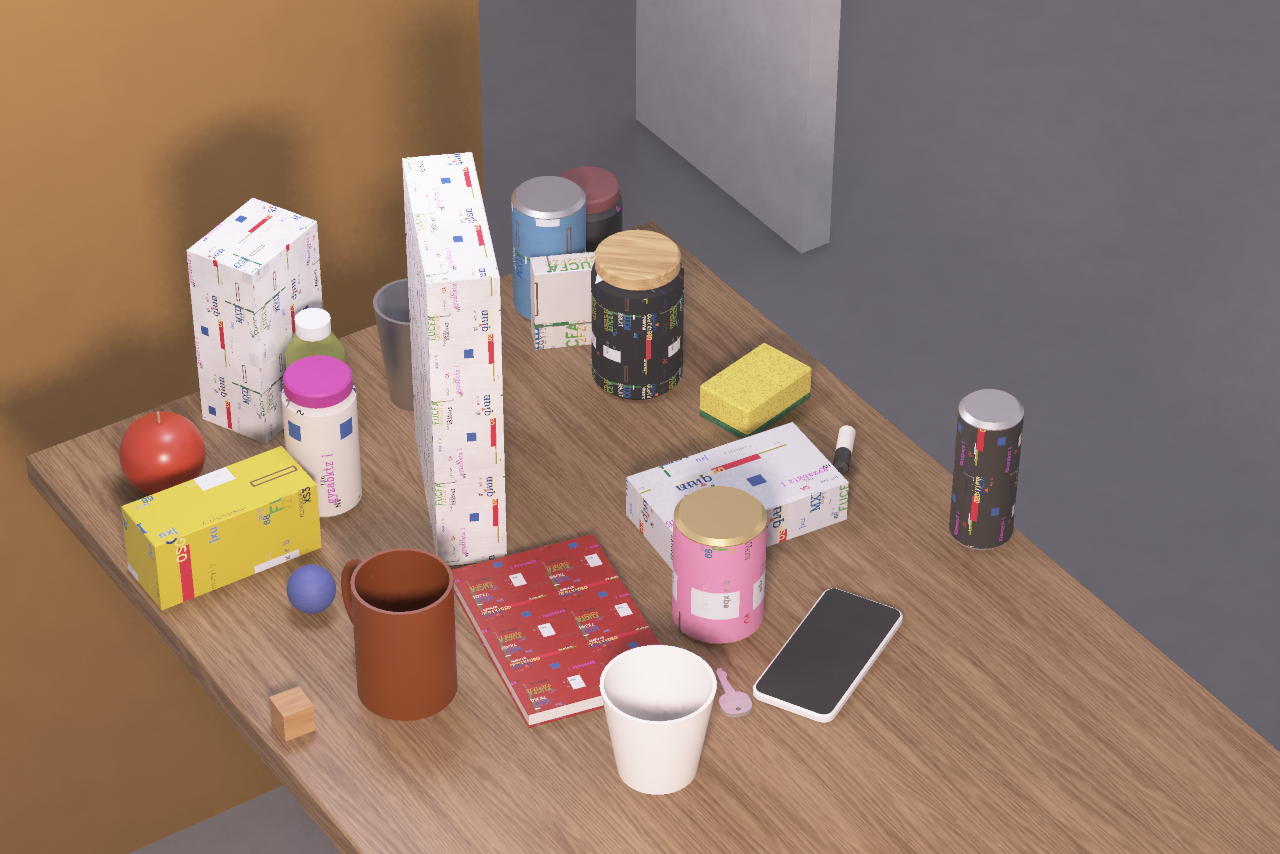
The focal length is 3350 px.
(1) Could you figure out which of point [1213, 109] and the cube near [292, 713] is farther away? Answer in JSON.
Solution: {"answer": "point [1213, 109]"}
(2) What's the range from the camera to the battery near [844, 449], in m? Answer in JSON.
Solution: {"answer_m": 2.86}
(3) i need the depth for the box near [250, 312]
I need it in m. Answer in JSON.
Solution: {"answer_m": 2.80}
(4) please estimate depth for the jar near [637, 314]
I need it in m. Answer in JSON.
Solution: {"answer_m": 2.87}
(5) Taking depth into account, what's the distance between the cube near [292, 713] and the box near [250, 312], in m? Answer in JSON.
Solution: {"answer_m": 0.39}
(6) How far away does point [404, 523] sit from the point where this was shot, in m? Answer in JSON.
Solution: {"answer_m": 2.80}
